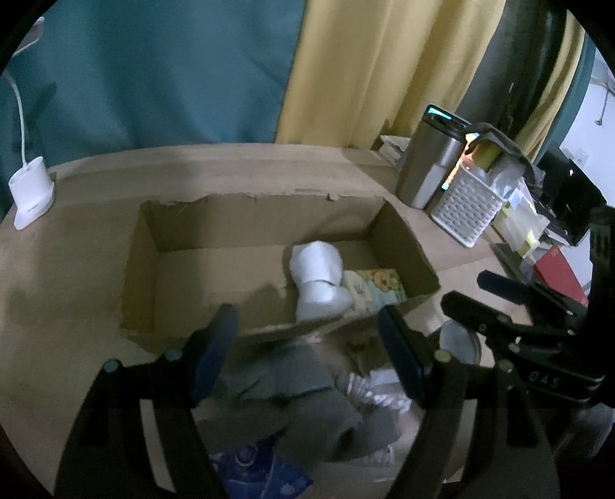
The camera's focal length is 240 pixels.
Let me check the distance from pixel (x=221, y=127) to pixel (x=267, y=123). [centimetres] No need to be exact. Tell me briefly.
About 9 centimeters apart.

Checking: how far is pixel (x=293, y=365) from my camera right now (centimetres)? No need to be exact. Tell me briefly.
Close to 15 centimeters.

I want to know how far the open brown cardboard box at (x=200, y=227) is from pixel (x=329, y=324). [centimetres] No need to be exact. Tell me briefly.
Best guess: 15 centimeters.

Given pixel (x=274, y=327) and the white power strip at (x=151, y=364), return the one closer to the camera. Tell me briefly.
I don't see the white power strip anywhere in the frame.

